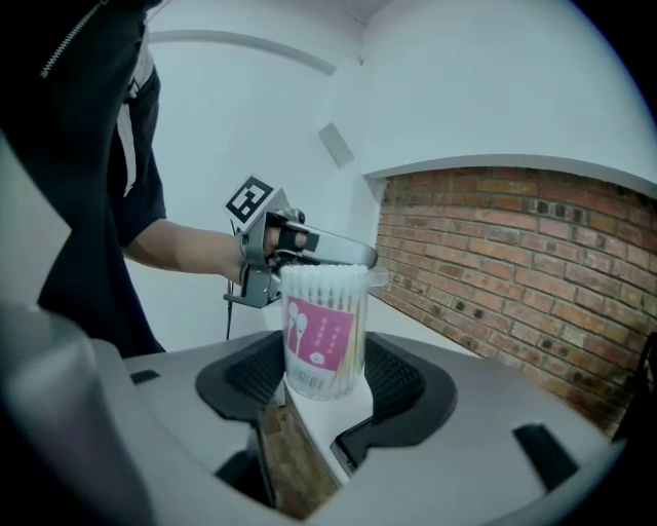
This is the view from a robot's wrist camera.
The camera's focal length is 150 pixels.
From the cotton swab container near (323, 330) to point (286, 157) it is 84 cm.
Of the cotton swab container near (323, 330) and point (312, 247), the shallower in depth is the cotton swab container near (323, 330).
The offset in depth of point (319, 158) relative to point (249, 291) is 59 cm.
